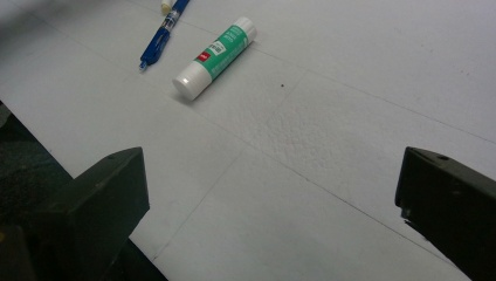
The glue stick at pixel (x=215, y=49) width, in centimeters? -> About 2.4 centimeters across.
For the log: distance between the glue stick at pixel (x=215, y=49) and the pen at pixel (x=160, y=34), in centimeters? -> Somewhere around 9.2 centimeters.
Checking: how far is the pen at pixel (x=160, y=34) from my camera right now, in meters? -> Around 0.284 meters.
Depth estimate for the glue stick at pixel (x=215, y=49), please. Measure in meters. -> 0.233 meters.
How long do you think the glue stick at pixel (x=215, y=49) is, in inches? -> Roughly 4.0 inches at its longest.
